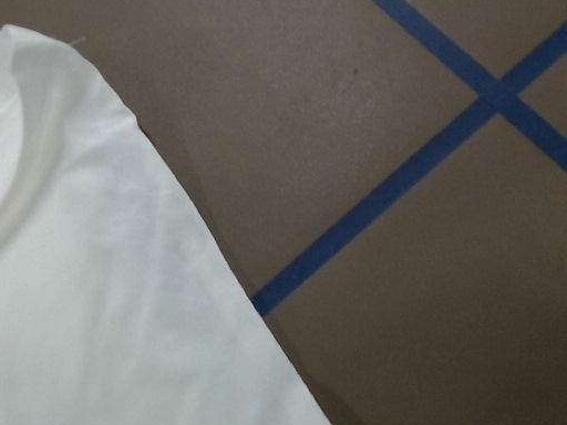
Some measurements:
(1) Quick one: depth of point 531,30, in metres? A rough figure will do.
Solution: ~0.21 metres
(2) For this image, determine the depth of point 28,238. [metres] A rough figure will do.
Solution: ~0.25 metres
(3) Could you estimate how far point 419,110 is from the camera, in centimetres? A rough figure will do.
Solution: ~22 centimetres
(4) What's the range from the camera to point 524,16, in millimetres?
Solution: ~213 millimetres
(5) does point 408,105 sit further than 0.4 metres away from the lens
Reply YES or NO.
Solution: NO
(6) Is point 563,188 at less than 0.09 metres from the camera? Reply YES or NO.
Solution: NO
